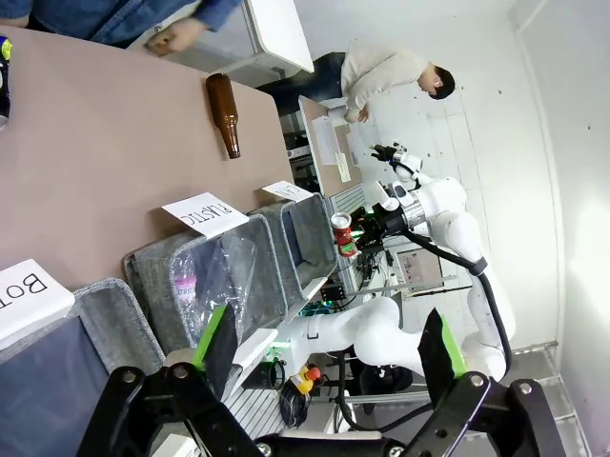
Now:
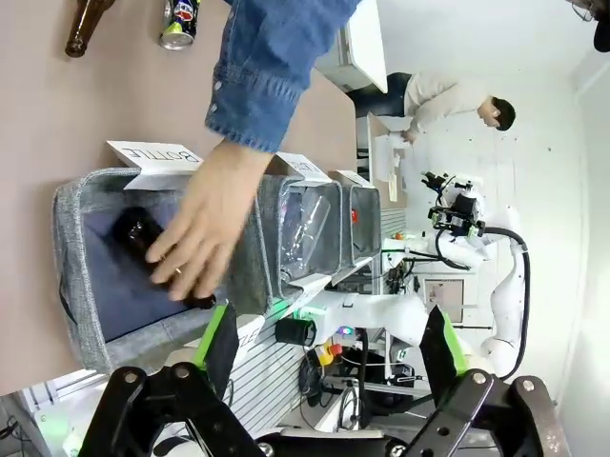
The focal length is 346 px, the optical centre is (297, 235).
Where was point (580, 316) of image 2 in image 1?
[564, 256]
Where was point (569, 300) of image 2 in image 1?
[549, 242]
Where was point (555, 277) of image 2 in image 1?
[530, 222]
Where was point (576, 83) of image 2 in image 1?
[516, 19]
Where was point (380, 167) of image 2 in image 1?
[324, 150]
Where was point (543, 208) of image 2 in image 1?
[505, 154]
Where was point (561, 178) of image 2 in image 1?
[518, 120]
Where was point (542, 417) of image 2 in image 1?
on the gripper
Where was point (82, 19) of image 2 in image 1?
out of view
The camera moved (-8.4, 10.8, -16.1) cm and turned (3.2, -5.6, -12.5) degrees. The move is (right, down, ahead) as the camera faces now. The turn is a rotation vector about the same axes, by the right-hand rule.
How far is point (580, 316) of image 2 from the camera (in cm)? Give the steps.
In image 1: (564, 256)
Lens distortion: too large to triangulate
Depth by eye: about 224.2 cm
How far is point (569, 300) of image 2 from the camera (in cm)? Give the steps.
In image 1: (549, 242)
Lens distortion: too large to triangulate
Depth by eye: about 234.5 cm
